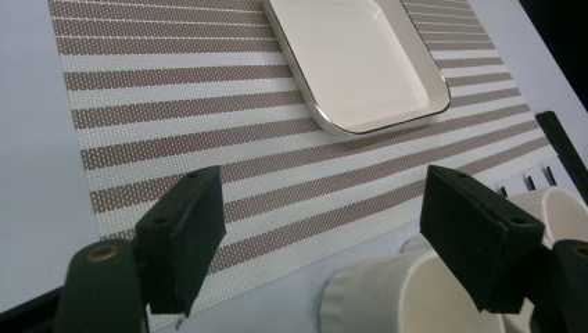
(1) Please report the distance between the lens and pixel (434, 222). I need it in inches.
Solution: About 3.7in from the camera.
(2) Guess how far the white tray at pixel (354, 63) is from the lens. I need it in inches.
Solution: Roughly 10.1in.
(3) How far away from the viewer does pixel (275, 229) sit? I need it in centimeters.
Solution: I'd say 17.7cm.
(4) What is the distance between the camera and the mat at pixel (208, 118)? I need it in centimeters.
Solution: Maybe 18.4cm.
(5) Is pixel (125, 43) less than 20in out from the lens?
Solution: Yes
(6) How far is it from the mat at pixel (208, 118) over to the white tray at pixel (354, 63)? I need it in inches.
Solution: Around 5.5in.
